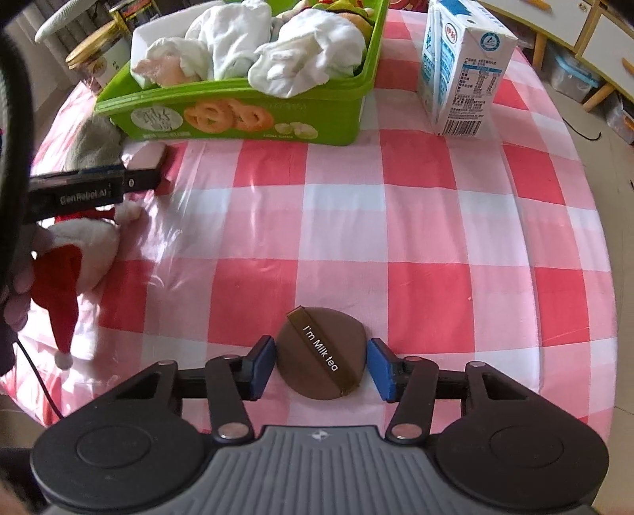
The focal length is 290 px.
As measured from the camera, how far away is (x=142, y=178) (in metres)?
0.181

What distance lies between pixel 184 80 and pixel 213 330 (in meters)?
0.197

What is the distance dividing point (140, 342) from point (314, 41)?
0.218m

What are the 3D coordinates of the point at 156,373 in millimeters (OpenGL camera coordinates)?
(-50, -30, -77)

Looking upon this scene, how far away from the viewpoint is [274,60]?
0.125m

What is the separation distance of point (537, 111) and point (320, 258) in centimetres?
27.9

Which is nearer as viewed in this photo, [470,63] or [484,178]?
[470,63]

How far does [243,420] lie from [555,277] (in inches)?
8.52

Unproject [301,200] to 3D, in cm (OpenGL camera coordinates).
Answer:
(-1.2, 5.1, -19.7)

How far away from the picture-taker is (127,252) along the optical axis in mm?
203

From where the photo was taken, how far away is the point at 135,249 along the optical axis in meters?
0.203

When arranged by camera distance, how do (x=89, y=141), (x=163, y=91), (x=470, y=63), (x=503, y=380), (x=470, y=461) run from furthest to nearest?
(x=89, y=141)
(x=163, y=91)
(x=470, y=63)
(x=503, y=380)
(x=470, y=461)

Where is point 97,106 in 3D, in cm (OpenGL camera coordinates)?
(-19.9, 15.2, -17.6)

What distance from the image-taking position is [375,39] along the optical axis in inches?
6.24

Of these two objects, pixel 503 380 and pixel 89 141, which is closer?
pixel 503 380

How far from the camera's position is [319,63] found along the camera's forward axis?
0.407ft

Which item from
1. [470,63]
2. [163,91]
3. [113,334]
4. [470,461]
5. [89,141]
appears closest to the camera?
[470,461]

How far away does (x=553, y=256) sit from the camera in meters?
0.168

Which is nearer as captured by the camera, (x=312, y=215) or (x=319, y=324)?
(x=319, y=324)

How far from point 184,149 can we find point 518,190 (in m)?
0.281

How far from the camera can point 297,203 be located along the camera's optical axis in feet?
0.647

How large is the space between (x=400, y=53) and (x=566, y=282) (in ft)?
0.901

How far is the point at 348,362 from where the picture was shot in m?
0.140
